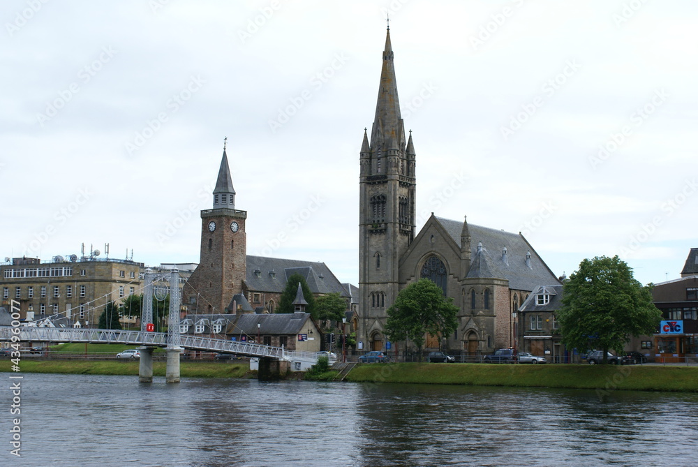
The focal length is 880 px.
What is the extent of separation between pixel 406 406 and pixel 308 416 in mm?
7764

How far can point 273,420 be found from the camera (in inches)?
2023

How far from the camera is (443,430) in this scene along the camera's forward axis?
46219 millimetres

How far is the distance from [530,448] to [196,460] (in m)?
15.3

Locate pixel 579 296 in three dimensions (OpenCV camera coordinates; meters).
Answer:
(19.47, 5.30, 74.50)

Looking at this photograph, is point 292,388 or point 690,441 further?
point 292,388

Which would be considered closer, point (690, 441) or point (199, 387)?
point (690, 441)

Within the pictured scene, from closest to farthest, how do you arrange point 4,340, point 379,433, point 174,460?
point 174,460 → point 379,433 → point 4,340

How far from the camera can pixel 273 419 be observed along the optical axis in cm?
5172

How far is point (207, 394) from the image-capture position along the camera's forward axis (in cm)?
6912

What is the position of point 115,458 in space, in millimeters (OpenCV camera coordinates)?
(-10028, 9684, 37906)

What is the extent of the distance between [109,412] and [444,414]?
20.8 metres

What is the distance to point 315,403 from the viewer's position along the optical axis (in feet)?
205

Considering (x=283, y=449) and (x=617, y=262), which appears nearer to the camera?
(x=283, y=449)

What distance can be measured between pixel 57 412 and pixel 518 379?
129 feet

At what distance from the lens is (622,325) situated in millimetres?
72250

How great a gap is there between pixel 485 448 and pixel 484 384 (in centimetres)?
3752

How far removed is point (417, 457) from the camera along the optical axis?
38.2 m

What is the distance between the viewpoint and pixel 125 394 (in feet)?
229

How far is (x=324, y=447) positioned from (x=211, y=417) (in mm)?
12984

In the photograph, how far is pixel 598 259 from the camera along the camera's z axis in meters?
76.0

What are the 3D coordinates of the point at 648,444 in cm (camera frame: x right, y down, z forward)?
(1416, 998, 4178)

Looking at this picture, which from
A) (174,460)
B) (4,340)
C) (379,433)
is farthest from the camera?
(4,340)
